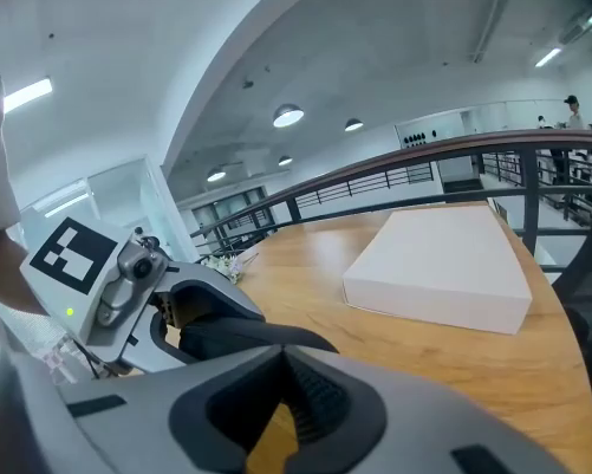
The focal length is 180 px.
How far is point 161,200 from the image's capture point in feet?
7.110

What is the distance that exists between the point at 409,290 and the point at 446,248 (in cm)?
10.7

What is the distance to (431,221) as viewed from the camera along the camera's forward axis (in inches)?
13.02

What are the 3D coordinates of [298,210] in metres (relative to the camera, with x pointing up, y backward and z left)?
(0.174, -1.195, -0.017)

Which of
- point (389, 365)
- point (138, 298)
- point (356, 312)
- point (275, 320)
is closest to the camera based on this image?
point (138, 298)

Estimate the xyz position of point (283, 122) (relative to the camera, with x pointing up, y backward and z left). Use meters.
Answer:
(1.814, -2.614, 0.182)

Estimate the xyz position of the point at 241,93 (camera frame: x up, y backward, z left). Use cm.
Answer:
(258.3, -271.9, 91.6)

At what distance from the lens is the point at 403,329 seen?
19.6 centimetres

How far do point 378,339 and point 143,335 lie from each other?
0.252 metres

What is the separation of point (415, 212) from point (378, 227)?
0.548ft

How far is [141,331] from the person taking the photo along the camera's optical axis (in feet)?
0.319

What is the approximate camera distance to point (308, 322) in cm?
27.1

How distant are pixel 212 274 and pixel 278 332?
92mm

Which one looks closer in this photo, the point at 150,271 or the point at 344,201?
the point at 150,271

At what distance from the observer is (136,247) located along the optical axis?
0.380ft

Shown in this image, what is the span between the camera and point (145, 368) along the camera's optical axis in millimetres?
83

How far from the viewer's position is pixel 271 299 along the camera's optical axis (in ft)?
1.224

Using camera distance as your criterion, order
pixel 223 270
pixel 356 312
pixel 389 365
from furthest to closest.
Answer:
pixel 223 270, pixel 356 312, pixel 389 365

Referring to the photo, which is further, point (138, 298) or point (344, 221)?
point (344, 221)

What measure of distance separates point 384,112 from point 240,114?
12.613 ft

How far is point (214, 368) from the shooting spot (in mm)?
62

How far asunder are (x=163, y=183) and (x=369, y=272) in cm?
292.6

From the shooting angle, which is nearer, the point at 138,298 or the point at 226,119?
the point at 138,298
